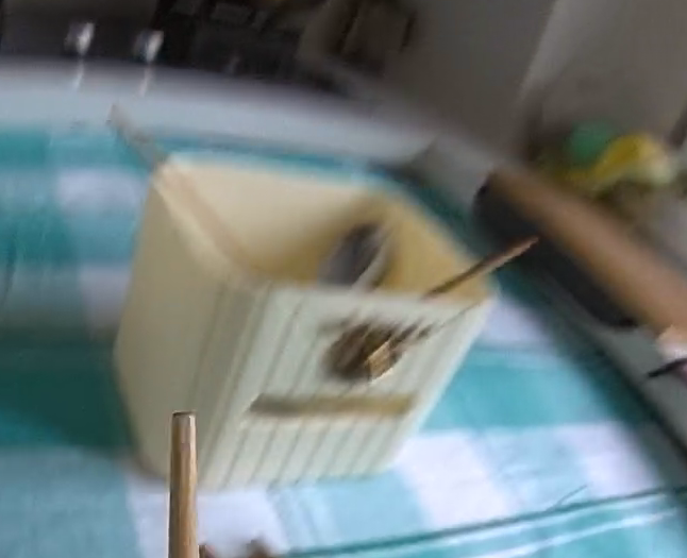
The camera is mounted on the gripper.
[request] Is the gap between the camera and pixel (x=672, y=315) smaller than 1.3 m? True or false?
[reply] true
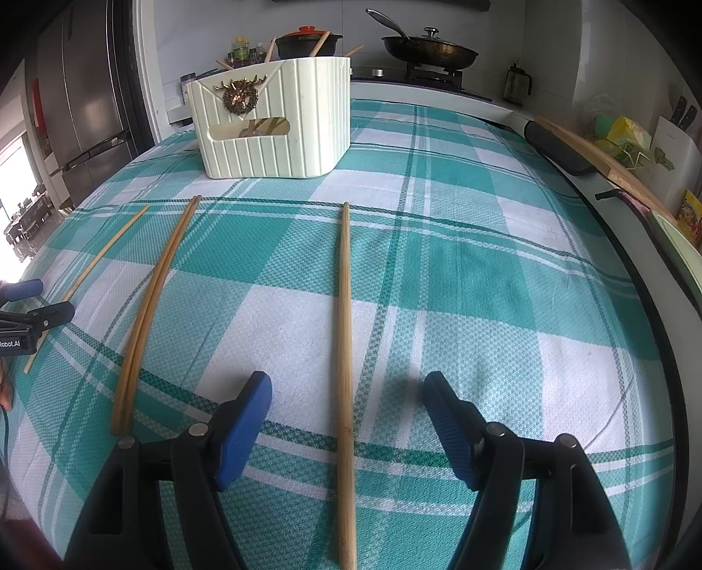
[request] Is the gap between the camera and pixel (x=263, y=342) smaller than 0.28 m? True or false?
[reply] true
